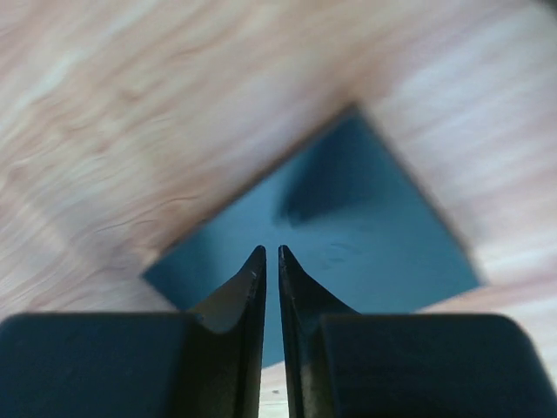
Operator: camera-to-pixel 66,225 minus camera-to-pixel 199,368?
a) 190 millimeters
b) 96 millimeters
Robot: a
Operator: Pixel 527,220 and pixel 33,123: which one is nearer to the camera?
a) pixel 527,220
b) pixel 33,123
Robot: a
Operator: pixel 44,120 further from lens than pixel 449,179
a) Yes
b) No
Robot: a
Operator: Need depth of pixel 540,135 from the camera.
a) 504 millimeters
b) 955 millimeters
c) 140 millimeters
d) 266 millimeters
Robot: c
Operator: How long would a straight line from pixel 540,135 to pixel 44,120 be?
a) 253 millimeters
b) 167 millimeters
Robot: a
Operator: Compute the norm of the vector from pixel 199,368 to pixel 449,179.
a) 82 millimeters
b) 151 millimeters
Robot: b
